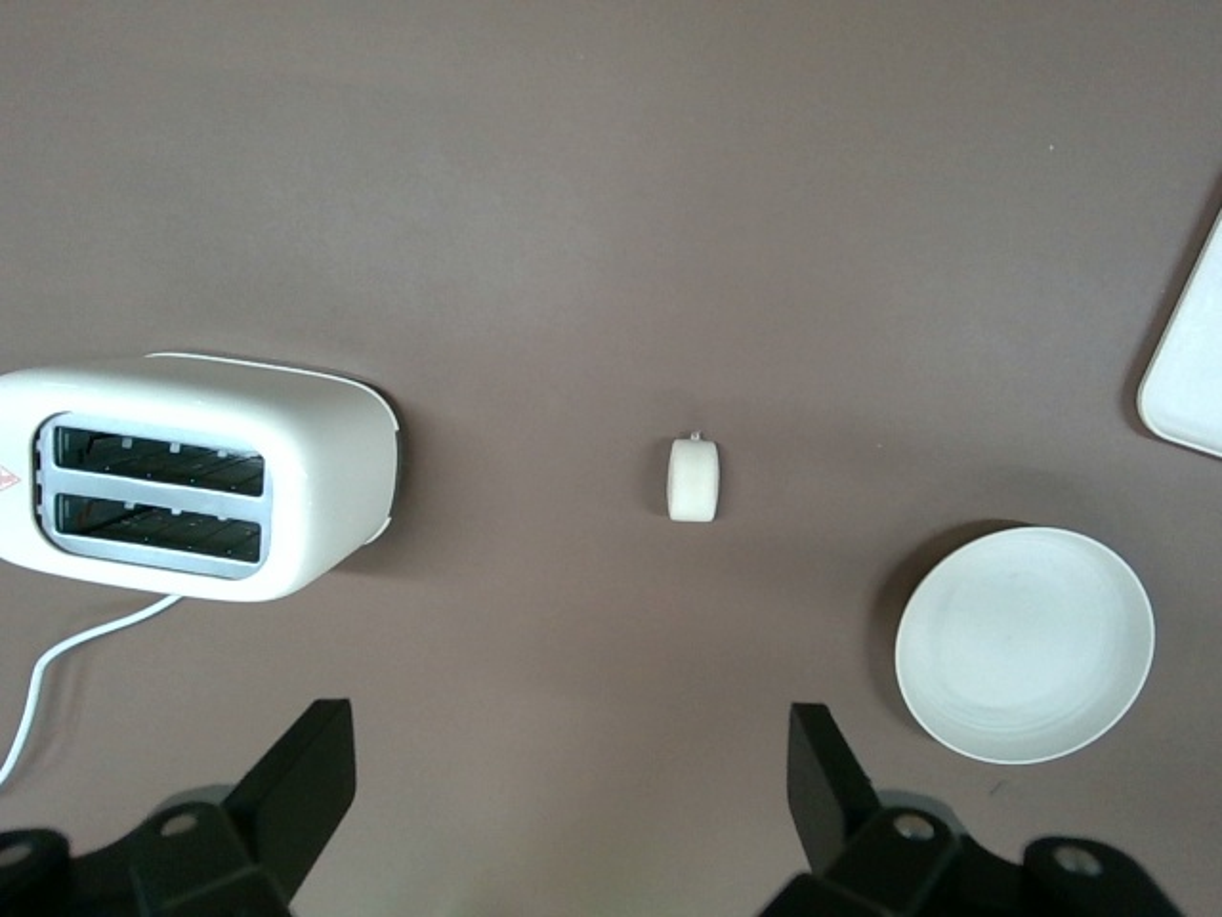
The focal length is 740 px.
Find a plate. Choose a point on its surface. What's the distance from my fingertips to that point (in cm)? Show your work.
Where the fingertips would meet: pixel (570, 746), depth ≈ 16.4 cm
Plate: pixel (1024, 644), depth ≈ 59.7 cm
Forward = object depth - fingertip depth = 59.7 - 16.4 = 43.3 cm
Right of the fingertips ≈ 34.2 cm
Down from the fingertips ≈ 8.2 cm
Straight-line distance = sqrt(forward^2 + right^2 + down^2) = sqrt(43.3^2 + 34.2^2 + 8.2^2) = 55.8 cm
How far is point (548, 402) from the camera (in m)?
0.578
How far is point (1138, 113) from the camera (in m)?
0.522
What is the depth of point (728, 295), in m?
0.558
